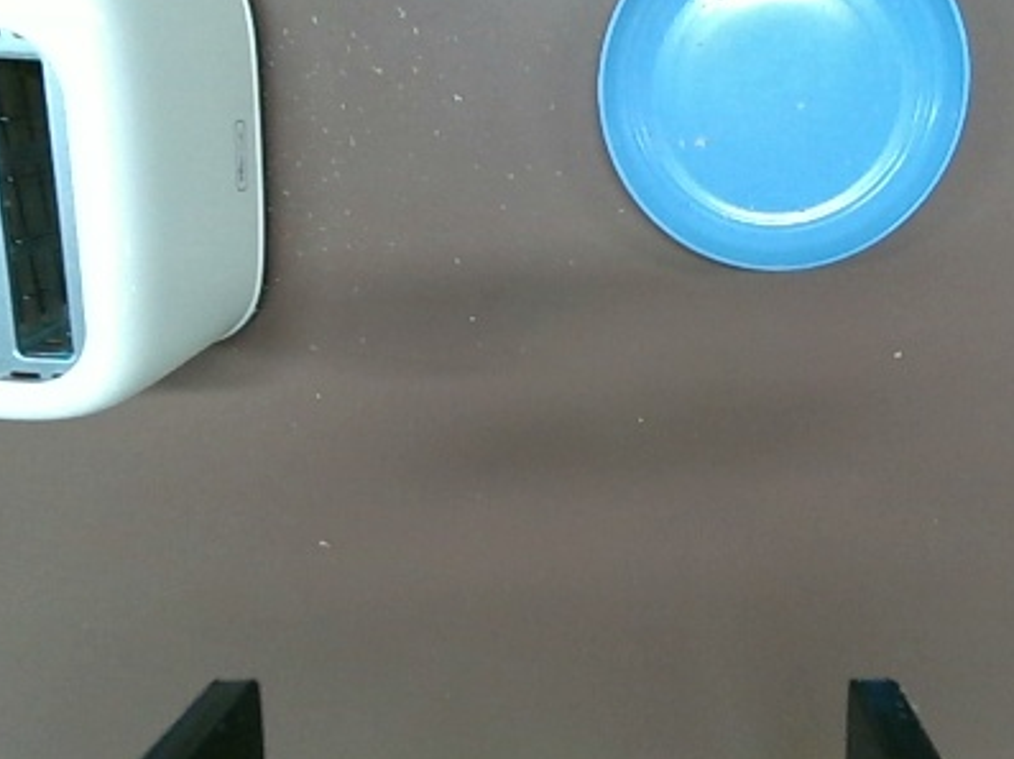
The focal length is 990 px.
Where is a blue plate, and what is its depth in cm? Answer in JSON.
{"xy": [785, 57], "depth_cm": 54.3}
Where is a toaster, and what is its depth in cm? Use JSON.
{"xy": [37, 98], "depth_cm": 44.0}
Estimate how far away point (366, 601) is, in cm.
65.0
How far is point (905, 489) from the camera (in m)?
0.623
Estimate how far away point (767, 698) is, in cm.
66.8
